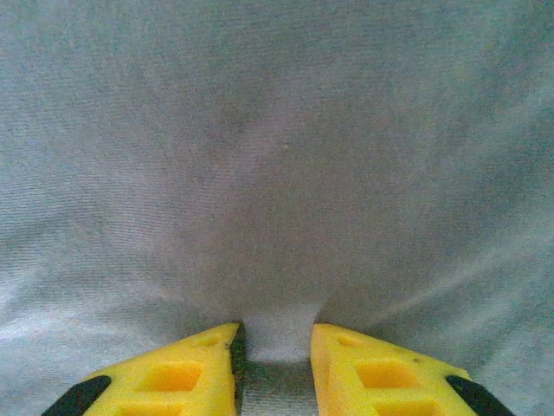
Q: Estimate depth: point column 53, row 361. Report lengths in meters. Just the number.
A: 0.106
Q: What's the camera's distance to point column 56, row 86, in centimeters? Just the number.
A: 7.5
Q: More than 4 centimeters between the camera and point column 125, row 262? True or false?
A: true
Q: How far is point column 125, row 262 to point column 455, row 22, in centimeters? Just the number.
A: 9.3
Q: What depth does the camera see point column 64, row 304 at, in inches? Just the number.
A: 3.8
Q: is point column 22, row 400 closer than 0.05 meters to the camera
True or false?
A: false
